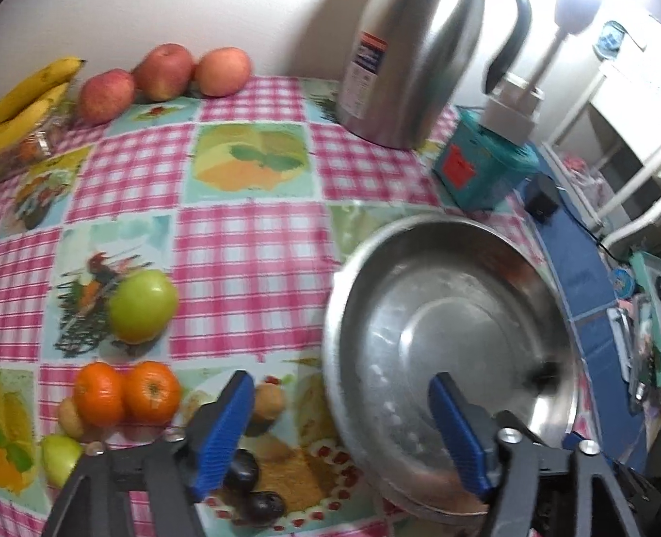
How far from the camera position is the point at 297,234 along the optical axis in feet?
0.766

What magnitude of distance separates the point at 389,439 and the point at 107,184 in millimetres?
323

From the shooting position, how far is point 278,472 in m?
0.149

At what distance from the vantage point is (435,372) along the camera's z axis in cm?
20.1

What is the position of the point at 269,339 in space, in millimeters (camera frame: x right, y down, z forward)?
(-40, 46, 189)

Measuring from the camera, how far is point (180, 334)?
0.582 ft

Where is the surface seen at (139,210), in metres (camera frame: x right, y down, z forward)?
(-0.163, -0.053, 0.214)

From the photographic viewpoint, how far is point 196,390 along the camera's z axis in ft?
0.535

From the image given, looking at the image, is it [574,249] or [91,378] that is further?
[574,249]

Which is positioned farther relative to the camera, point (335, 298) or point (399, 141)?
point (399, 141)

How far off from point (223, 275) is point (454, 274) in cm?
18.9

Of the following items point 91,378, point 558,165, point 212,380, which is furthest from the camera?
point 558,165

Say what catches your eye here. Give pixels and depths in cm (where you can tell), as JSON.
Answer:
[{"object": "small green fruit", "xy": [60, 458]}, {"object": "dark round fruit", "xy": [262, 507], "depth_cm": 11.8}, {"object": "green apple", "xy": [142, 306], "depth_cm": 14.8}, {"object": "teal box", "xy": [483, 171], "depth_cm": 24.6}, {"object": "steel bowl", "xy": [334, 302], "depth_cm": 17.6}, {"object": "steel jug", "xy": [411, 50], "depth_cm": 21.9}]

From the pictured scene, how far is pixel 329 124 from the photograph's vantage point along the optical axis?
319 mm

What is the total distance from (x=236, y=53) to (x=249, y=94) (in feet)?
0.204

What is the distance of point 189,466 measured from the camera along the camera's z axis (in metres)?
0.060

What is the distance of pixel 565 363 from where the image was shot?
20.0cm

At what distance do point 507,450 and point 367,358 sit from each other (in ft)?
0.444
